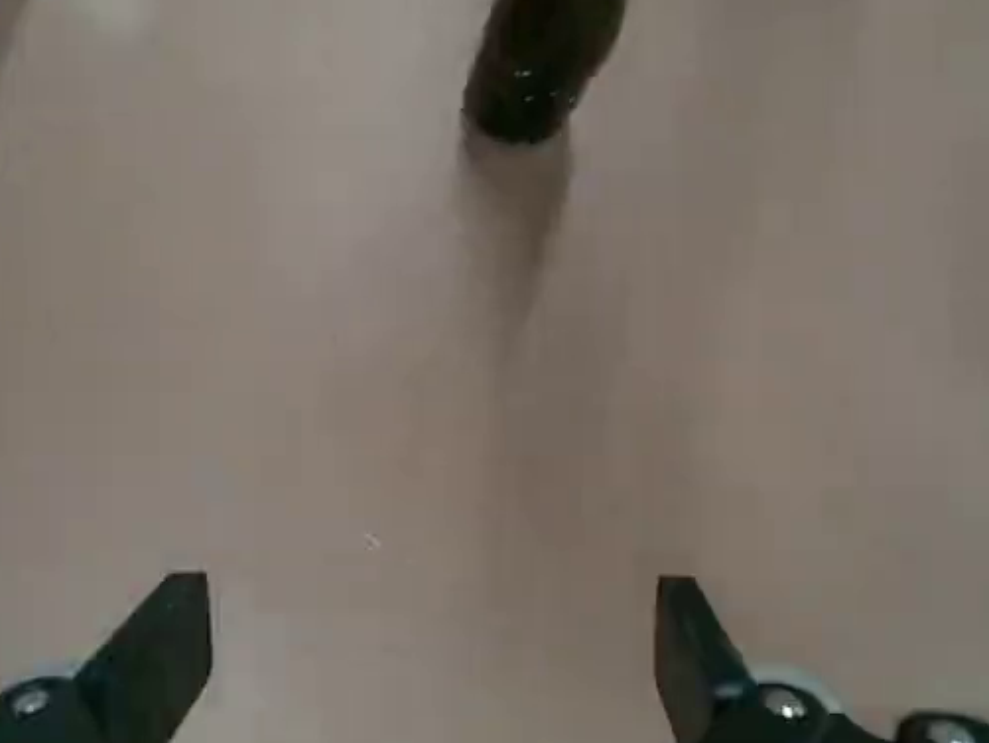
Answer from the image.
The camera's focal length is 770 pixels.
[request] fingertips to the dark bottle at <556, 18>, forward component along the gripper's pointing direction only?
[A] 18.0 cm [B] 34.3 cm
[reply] B
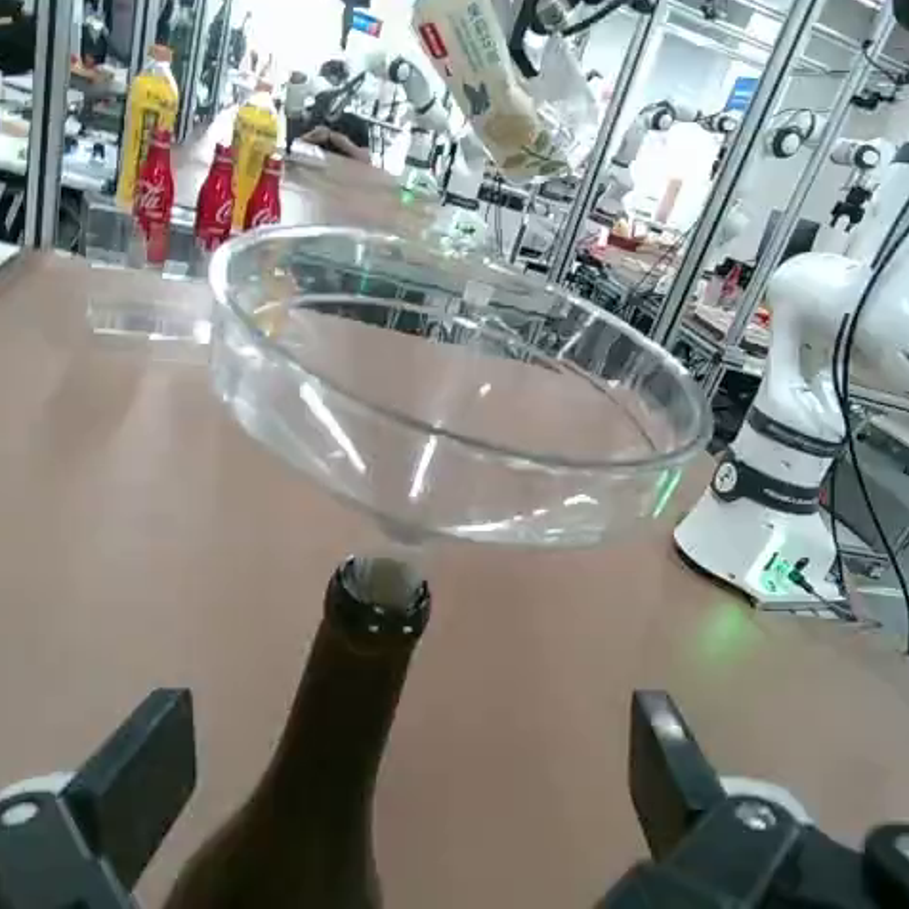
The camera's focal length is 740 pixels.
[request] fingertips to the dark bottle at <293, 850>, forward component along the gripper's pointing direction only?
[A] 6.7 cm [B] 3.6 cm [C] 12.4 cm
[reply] A
